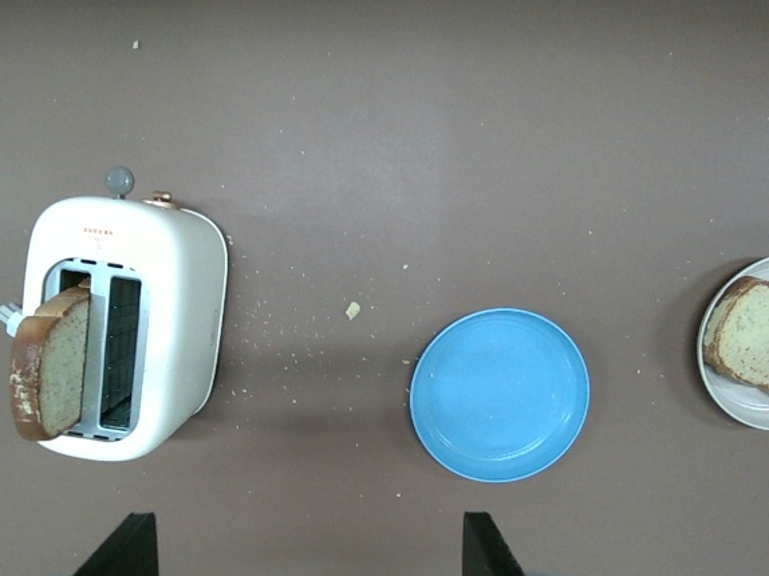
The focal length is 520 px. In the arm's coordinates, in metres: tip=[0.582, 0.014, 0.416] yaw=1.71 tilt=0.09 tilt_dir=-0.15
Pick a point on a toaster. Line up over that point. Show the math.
Toaster: pixel (150, 255)
Where the gripper would land: (344, 318)
Gap right in the image ≈ -0.149 m
Gap up in the image ≈ 0.078 m
Image right, in the arm's axes = (cos(yaw), sin(yaw)) = (cos(1.71), sin(1.71)) = (-0.139, 0.990)
Image up, in the arm's axes = (-sin(yaw), cos(yaw)) = (-0.990, -0.139)
Move = gap right × image right + gap up × image up = -0.149 × (-0.139, 0.990) + 0.078 × (-0.990, -0.139) = (-0.057, -0.158) m
New position = tip + move = (0.582, 0.014) + (-0.057, -0.158) = (0.525, -0.144) m
Length of the move = √((-0.057)² + (-0.158)²) = 0.168 m
Lined up already (within 0.02 m)? 0.168 ≥ 0.02, so no
